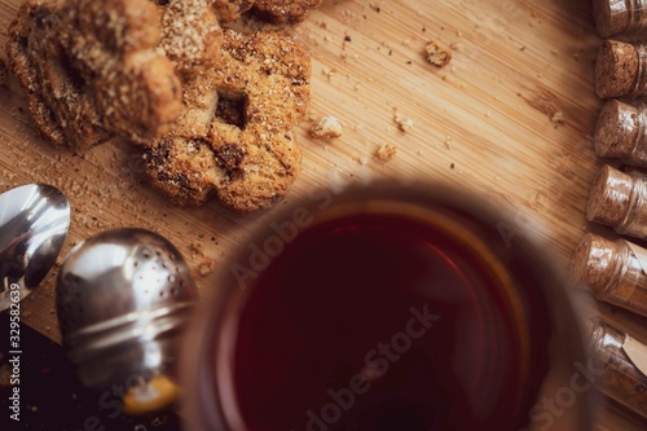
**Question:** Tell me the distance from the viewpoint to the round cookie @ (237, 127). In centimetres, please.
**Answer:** 37.0

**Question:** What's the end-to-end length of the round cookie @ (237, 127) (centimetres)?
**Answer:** 6.0

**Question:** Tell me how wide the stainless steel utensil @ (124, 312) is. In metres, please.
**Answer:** 0.041

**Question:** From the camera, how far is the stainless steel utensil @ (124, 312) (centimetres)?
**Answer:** 35.6

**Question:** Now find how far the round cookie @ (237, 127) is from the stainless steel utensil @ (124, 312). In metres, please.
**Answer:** 0.067

